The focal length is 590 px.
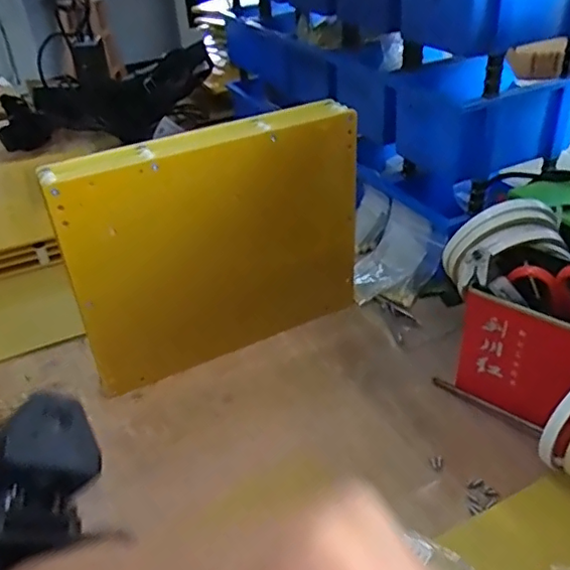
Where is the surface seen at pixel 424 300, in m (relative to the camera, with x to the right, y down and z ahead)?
(0.137, 0.015, 0.575)

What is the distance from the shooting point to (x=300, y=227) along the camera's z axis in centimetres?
49.2

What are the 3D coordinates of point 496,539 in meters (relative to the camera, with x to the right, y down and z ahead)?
(0.132, 0.158, 0.365)

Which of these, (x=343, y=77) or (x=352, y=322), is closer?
(x=352, y=322)

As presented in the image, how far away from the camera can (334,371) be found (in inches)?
19.66

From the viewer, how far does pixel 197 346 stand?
508 mm

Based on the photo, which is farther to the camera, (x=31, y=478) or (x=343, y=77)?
(x=343, y=77)

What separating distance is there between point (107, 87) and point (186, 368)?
782mm

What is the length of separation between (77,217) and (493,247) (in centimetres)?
30.5

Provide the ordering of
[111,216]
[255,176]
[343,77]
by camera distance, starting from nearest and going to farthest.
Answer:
1. [111,216]
2. [255,176]
3. [343,77]

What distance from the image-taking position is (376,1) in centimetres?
56.3

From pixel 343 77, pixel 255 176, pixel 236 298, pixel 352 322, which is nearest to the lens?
pixel 255 176

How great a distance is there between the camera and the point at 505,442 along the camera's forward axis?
0.426 metres

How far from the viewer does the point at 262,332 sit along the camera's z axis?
21.08 inches

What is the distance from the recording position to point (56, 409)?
0.199 meters

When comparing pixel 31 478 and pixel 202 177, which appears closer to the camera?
pixel 31 478

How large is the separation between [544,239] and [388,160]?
0.327m

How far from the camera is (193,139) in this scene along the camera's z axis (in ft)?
1.473

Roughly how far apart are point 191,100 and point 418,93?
0.507 m

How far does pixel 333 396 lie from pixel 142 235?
19.8cm

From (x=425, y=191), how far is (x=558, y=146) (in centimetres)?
13.8

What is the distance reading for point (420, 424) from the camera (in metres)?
0.450

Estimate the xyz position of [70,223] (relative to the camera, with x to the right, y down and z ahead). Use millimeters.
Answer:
(-147, -43, 403)
